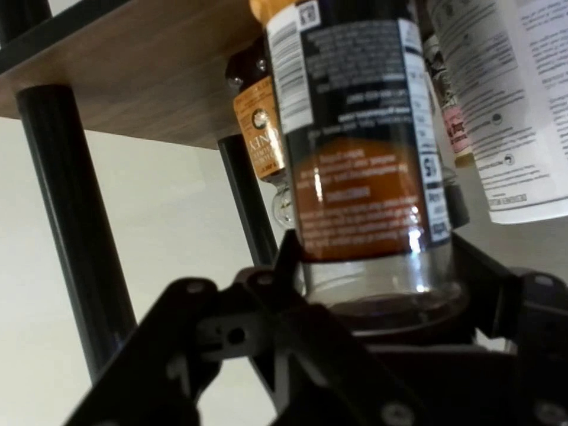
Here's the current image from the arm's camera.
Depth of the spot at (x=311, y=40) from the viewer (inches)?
Approximately 5.0 inches

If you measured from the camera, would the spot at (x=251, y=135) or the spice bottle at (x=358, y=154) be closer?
The spice bottle at (x=358, y=154)

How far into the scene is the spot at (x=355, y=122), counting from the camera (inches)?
Approximately 4.9 inches

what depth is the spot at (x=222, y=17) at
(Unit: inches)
Approximately 8.7 inches

